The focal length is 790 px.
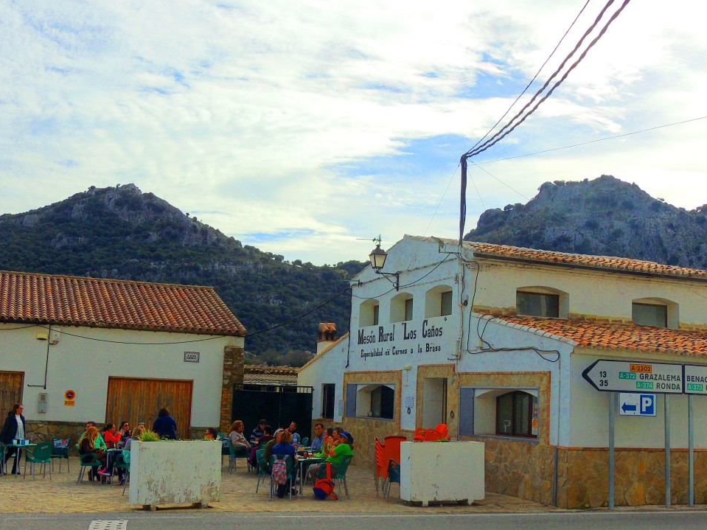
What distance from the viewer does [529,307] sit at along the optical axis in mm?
18136

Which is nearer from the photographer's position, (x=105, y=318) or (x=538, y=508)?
(x=538, y=508)

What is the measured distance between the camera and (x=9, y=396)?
2038 cm

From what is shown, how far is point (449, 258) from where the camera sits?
59.6 ft

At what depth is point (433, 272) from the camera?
18885 mm

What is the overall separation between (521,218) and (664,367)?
138ft

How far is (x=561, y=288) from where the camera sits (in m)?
18.1

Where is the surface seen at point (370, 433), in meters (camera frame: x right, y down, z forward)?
(0.45, 4.52, 21.17)

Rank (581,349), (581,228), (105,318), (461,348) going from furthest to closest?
(581,228)
(105,318)
(461,348)
(581,349)

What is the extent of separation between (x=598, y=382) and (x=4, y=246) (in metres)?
37.3

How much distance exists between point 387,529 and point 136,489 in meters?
3.76

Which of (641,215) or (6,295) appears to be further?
(641,215)

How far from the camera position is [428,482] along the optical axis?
13001 millimetres

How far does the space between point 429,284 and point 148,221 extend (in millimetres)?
35253

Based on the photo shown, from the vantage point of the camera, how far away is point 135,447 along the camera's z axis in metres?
11.4

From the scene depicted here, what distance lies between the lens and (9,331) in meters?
20.4

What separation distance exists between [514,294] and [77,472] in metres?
10.3

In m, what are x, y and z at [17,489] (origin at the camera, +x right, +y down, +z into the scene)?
(-5.70, 3.81, 13.35)

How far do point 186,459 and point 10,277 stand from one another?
14680 mm

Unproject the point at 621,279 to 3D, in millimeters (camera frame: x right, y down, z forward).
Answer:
(6314, 347, 18657)

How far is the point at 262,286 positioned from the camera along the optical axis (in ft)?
148

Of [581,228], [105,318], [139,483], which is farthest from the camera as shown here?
[581,228]

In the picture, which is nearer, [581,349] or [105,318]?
[581,349]
